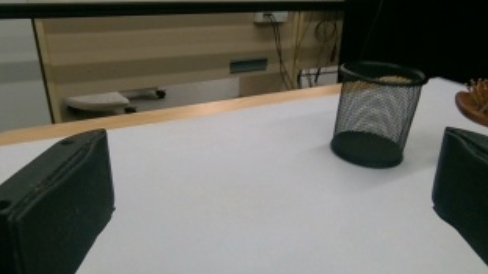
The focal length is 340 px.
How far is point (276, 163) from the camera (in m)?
0.375
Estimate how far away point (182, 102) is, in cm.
220.9
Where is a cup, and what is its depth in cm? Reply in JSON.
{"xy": [380, 86], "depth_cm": 33.6}
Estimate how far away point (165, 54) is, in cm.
150.3
